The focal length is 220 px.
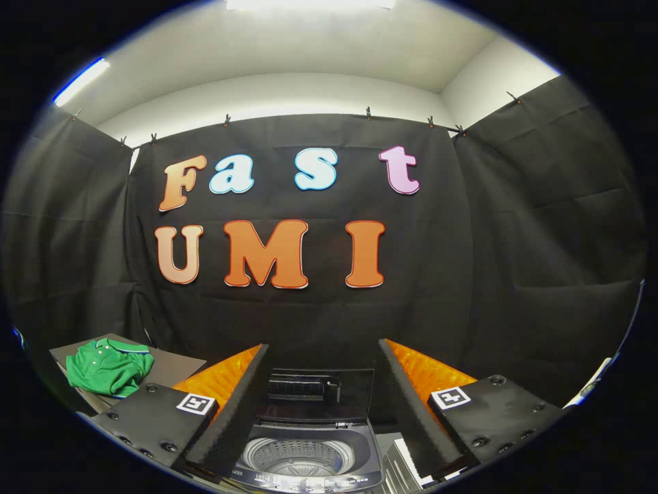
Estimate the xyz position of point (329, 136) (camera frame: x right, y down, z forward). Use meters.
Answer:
(0.006, -0.676, 1.071)

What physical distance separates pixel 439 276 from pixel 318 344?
0.638 m

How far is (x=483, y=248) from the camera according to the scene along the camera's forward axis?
2.948 feet

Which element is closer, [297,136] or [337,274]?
[337,274]

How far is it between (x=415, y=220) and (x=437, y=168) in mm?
397

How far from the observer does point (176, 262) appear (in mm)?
956

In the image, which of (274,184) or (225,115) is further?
(225,115)

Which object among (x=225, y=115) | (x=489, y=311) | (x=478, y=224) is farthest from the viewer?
(x=225, y=115)

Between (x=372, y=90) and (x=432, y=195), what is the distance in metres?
1.160

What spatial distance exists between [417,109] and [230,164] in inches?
55.17

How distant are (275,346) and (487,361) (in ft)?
3.264

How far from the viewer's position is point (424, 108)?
4.296ft

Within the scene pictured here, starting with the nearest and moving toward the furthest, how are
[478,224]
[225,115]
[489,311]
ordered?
1. [489,311]
2. [478,224]
3. [225,115]

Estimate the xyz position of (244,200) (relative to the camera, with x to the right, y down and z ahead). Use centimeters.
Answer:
(-40.0, -26.0, 99.6)

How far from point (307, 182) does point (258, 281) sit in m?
0.561

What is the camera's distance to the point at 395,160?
40.89 inches

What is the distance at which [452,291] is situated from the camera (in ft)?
2.974

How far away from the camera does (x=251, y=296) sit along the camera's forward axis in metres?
0.917

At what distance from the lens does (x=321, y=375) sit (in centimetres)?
46.0

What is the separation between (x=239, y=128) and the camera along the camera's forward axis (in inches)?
43.41

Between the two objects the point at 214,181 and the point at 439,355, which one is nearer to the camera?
the point at 439,355

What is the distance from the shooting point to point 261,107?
1.220 meters

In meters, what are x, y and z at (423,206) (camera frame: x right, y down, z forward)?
(0.450, -0.226, 0.995)
